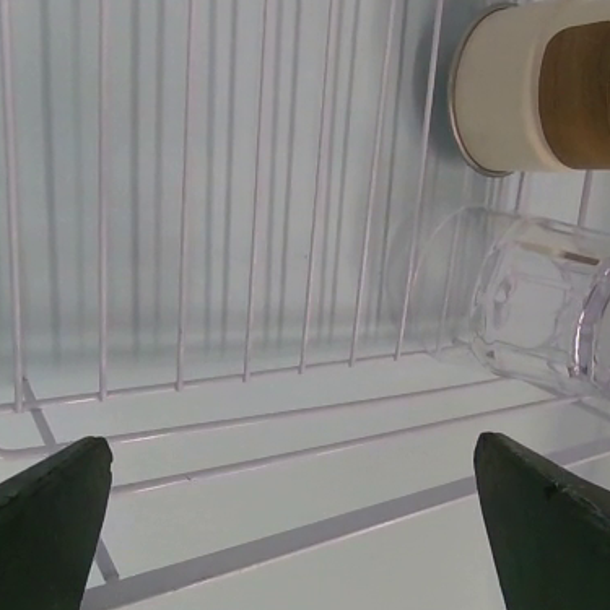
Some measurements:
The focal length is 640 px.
From the look of it, the rack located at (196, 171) is 251 mm from the camera.
For the fingers to line up with the rack, the hand should shift 38 mm left.
